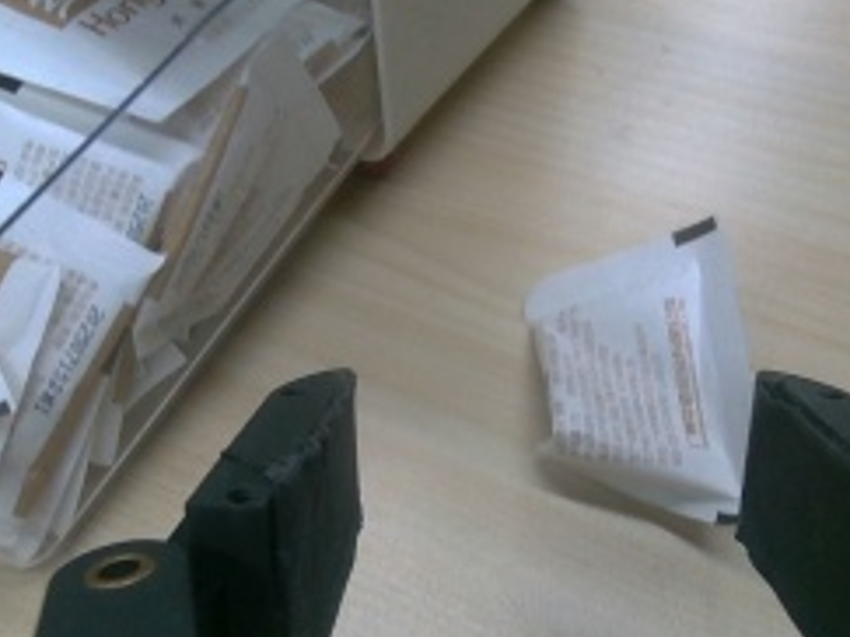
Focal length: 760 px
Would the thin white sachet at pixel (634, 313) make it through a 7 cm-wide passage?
Yes.
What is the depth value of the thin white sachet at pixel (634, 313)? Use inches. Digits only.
6.6
